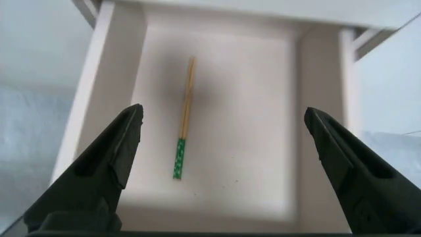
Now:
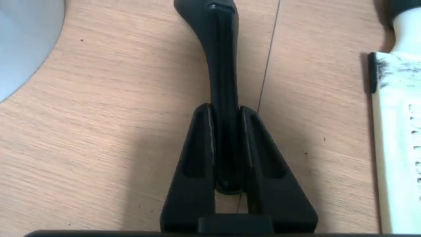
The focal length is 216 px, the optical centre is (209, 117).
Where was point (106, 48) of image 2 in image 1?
out of view
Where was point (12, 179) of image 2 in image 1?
out of view
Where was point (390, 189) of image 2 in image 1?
out of view
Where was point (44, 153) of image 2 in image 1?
out of view
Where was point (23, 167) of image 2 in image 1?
out of view
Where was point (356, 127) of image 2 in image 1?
out of view
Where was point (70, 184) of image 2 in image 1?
out of view
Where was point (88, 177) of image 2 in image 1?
out of view
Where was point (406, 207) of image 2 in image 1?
out of view
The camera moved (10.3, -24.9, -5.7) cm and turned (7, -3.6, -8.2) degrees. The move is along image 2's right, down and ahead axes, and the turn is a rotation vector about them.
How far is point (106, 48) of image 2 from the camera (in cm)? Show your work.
In image 1: out of view, so can't triangulate
Estimated depth ~ 16.4 cm
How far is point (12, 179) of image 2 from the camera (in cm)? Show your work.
In image 1: out of view, so can't triangulate
Estimated depth ~ 13.2 cm
